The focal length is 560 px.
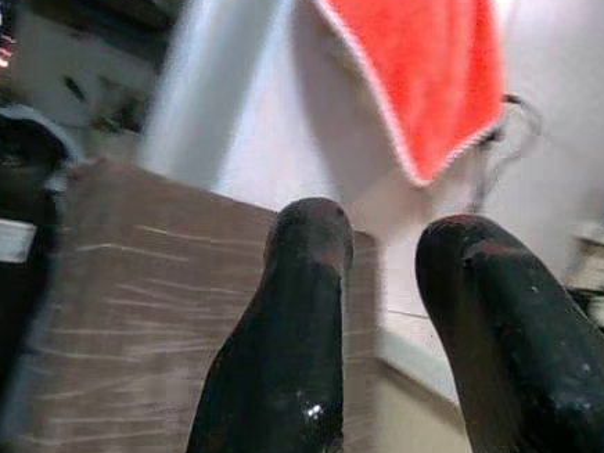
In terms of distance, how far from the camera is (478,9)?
0.762 meters

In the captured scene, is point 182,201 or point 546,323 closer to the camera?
point 546,323

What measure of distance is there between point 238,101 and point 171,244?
1.010 feet

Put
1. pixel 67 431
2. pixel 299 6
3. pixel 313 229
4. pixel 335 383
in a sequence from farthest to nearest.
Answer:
pixel 299 6
pixel 67 431
pixel 313 229
pixel 335 383

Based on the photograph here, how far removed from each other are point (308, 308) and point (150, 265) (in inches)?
15.24

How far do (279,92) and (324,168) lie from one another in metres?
0.125

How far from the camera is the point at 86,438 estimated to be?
394 millimetres

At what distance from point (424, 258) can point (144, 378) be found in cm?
36.8

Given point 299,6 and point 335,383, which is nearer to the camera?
point 335,383

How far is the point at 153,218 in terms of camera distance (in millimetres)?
442

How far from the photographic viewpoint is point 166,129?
2.575 ft

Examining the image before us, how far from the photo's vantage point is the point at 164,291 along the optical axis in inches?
17.39

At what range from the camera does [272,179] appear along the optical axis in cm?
73.6

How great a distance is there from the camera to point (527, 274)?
7.0 cm

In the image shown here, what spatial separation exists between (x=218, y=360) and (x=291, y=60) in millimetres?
678

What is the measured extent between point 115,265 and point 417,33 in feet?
1.645

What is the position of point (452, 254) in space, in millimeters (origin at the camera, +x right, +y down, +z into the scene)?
(23, 4, 85)

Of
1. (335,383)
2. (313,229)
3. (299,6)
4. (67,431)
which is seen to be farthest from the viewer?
(299,6)

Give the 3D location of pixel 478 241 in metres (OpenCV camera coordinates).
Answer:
(0.026, 0.002, 0.082)

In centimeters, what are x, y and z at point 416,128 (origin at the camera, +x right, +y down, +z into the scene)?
(15.5, -13.3, 74.5)

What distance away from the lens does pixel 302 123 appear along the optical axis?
738 millimetres

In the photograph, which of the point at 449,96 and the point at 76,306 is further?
the point at 449,96

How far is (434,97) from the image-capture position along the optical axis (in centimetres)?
74.8
